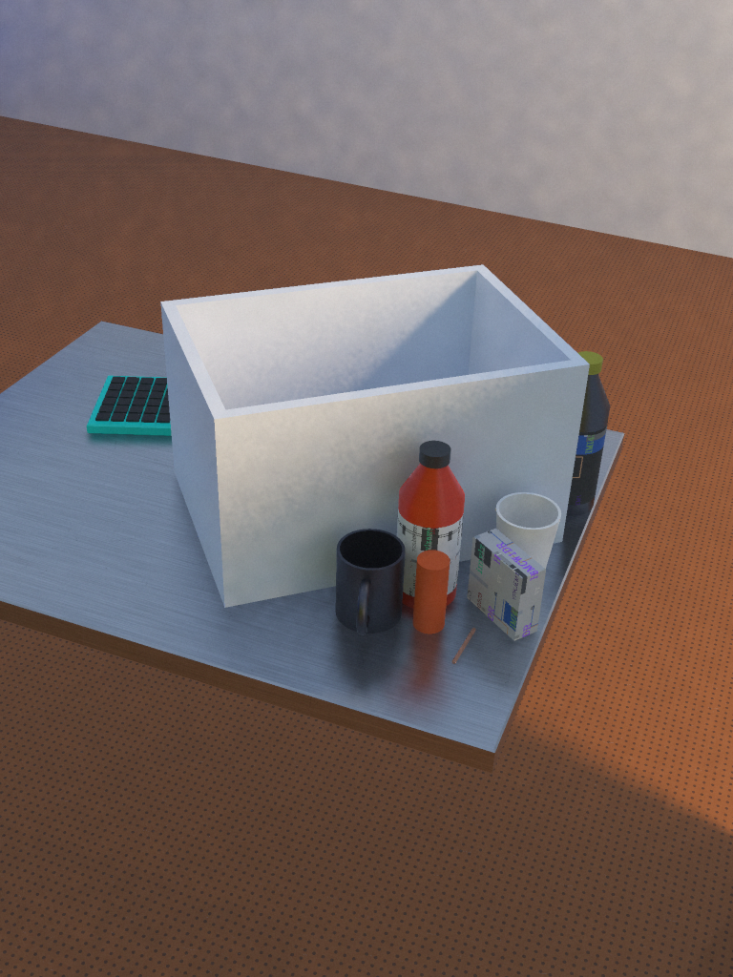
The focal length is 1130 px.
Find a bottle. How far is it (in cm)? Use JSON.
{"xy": [430, 515], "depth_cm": 107.9}
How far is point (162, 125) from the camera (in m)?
4.501
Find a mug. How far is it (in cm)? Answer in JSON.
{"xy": [366, 588], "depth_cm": 106.1}
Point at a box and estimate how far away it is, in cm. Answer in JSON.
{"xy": [506, 584], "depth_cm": 109.1}
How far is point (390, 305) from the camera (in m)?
1.300
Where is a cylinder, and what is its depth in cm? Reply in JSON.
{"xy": [430, 592], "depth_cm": 108.5}
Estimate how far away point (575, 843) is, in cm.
175.2
